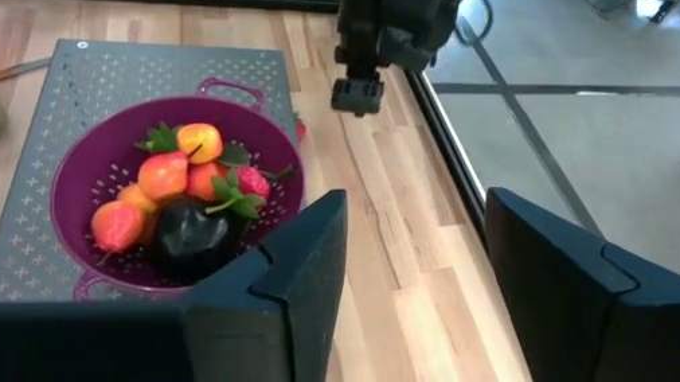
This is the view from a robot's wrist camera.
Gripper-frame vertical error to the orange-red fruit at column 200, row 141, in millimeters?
53 millimetres down
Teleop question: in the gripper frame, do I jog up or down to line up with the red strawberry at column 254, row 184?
Down
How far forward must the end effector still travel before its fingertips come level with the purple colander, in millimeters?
Approximately 174 millimetres
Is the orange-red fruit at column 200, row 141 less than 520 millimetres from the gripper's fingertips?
Yes
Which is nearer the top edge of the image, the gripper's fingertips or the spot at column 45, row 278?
The gripper's fingertips
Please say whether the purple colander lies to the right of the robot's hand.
No
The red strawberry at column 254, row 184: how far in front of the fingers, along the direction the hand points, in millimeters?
Approximately 166 millimetres
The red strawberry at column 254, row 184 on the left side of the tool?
Yes
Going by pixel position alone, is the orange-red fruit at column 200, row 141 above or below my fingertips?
Above
